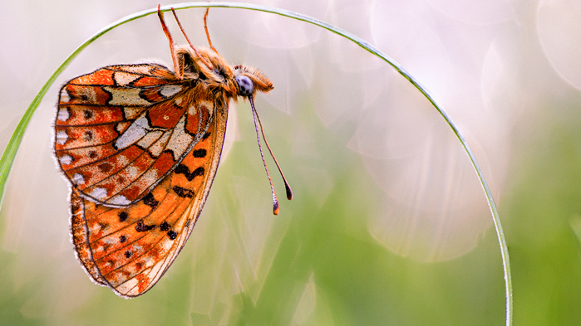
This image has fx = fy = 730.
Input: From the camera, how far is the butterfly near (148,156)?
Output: 8.1 cm
